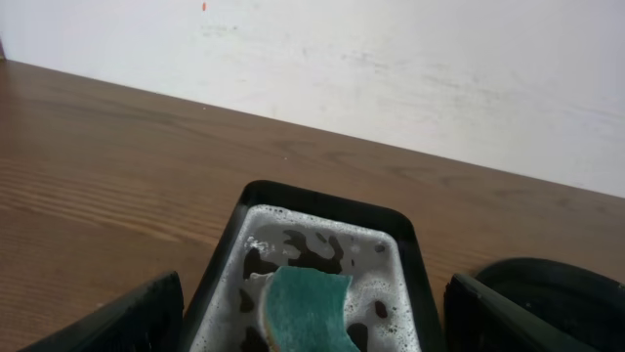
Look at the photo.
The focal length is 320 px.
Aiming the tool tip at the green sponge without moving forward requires 1cm left and 12cm down.
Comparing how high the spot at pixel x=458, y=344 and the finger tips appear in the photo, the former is lower.
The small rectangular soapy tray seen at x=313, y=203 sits 36cm from the camera.
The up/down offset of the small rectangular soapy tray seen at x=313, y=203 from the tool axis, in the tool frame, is 11cm down.
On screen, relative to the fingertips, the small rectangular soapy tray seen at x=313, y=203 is higher.
